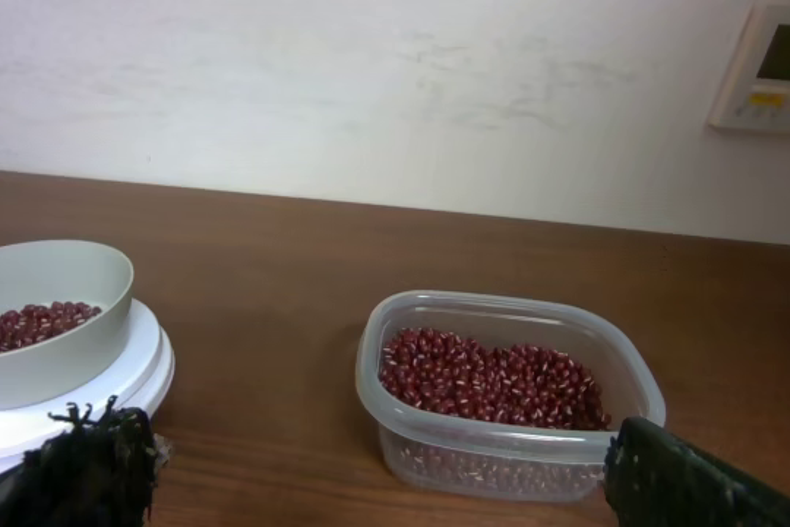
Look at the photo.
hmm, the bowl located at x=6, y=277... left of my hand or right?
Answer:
left
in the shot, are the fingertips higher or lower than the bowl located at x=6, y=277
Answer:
lower
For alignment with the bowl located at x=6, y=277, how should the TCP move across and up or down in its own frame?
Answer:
9.7 inches to the left, then 2.5 inches down
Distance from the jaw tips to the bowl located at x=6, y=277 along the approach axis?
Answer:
7.8 inches
